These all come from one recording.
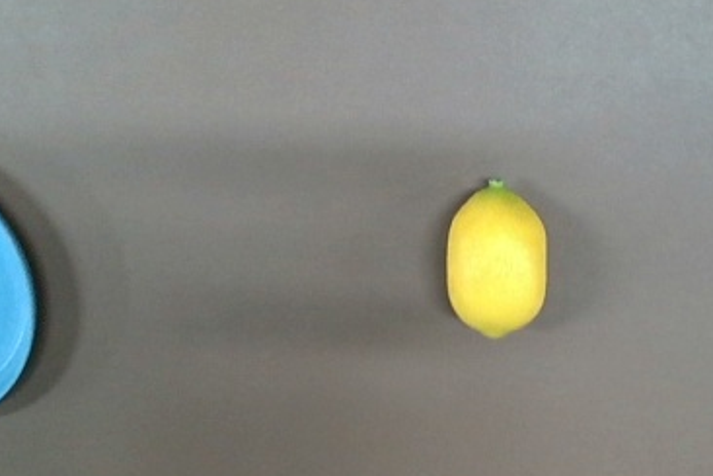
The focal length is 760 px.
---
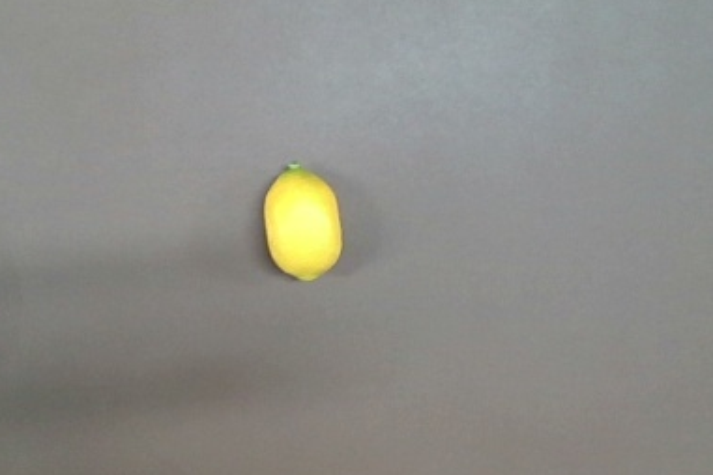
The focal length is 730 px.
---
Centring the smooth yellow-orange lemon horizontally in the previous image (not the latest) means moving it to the left.
